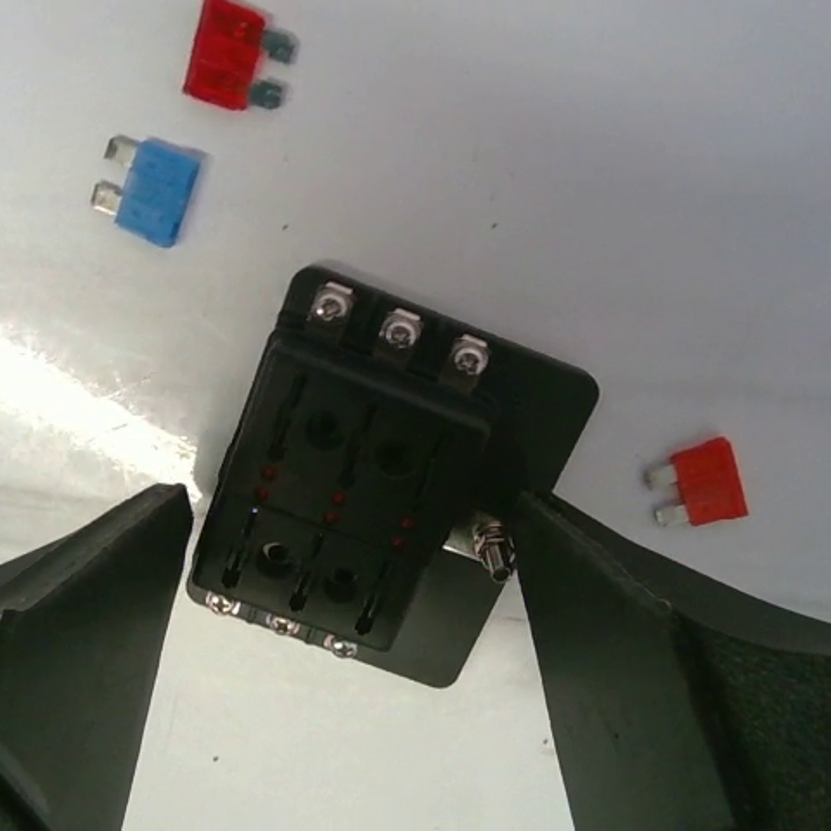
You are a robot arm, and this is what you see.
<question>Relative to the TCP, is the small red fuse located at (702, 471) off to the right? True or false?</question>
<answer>true</answer>
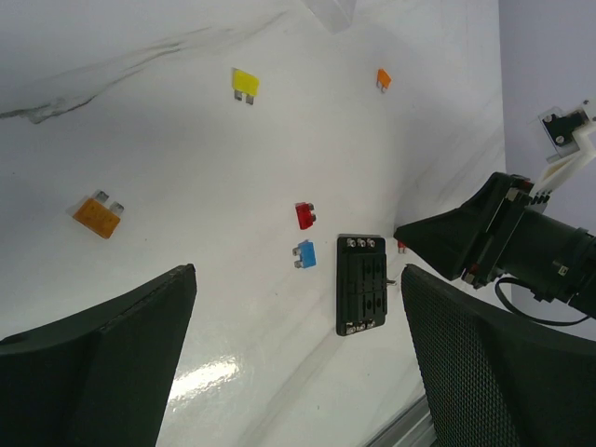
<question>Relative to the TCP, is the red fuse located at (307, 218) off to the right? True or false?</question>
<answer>true</answer>
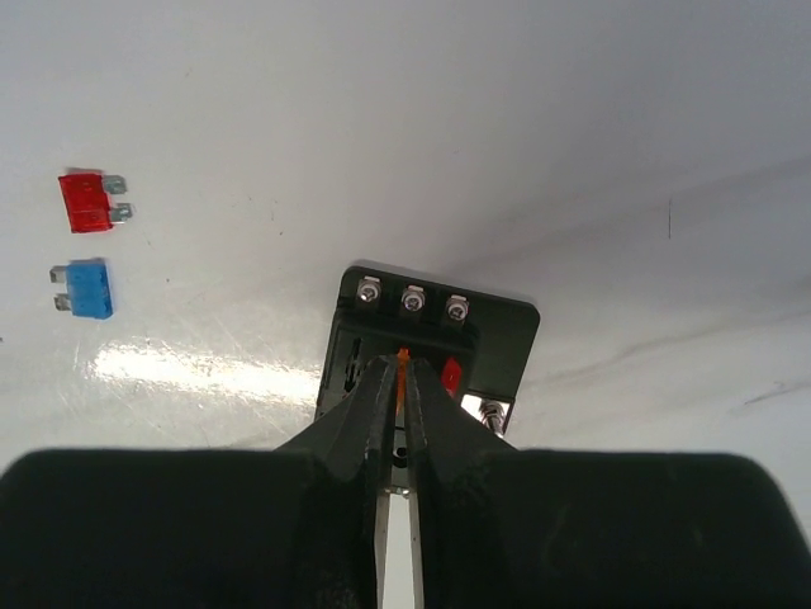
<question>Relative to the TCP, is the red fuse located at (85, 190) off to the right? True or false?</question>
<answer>false</answer>
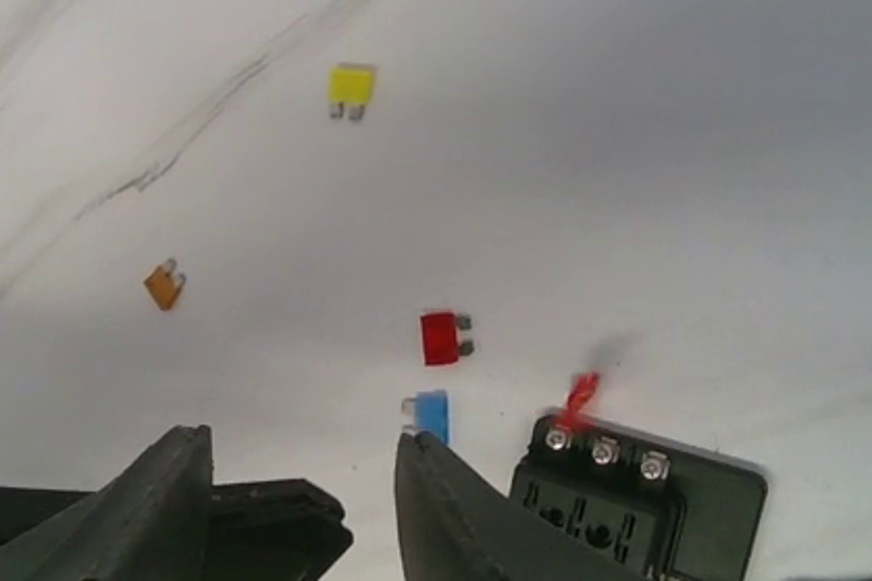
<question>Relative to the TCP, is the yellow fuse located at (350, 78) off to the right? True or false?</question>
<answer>true</answer>
